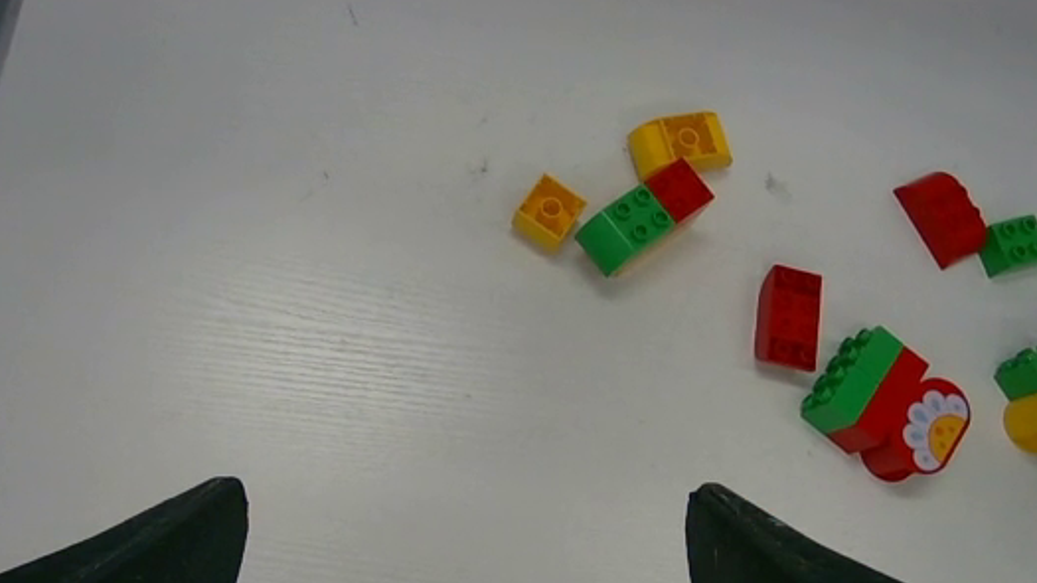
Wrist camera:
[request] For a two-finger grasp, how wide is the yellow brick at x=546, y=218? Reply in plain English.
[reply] roughly 3.0 cm
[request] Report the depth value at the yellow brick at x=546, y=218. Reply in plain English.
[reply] 44.9 cm from the camera.
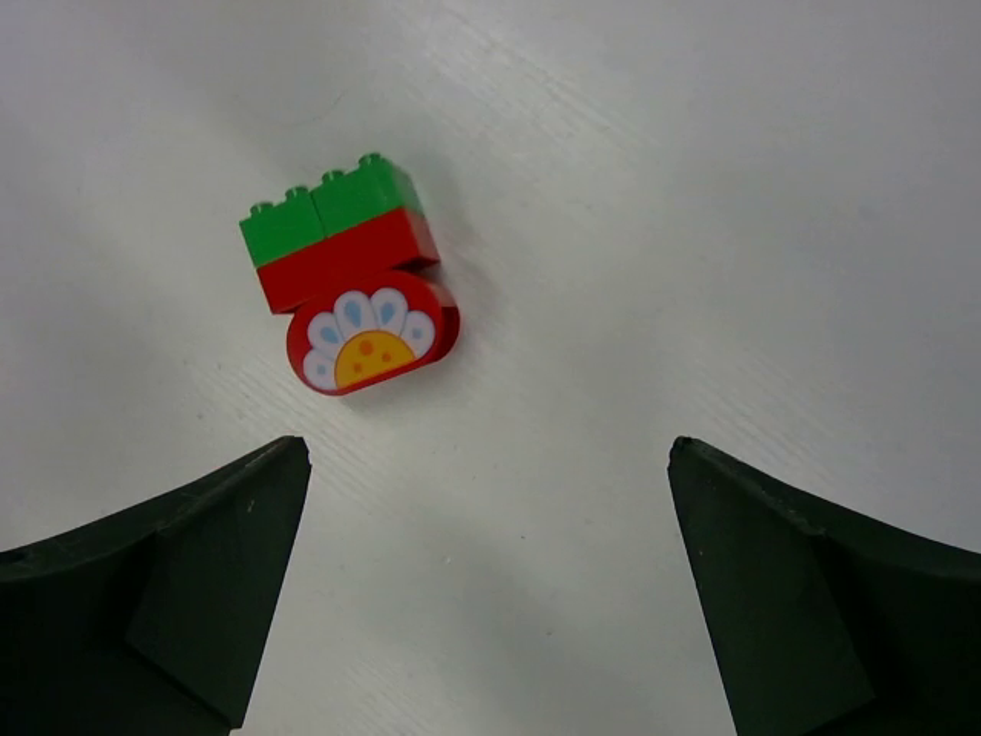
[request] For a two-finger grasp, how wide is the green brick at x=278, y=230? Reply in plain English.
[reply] roughly 2.0 cm
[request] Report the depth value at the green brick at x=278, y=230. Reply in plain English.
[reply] 22.6 cm from the camera.
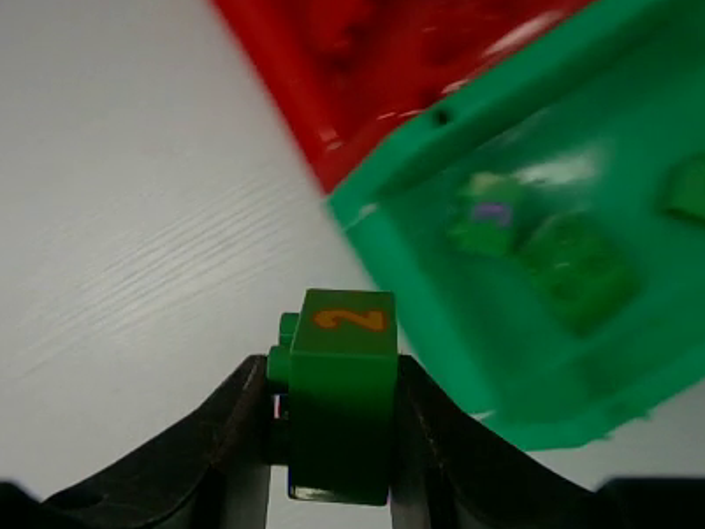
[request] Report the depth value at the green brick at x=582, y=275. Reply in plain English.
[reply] 28.3 cm from the camera.
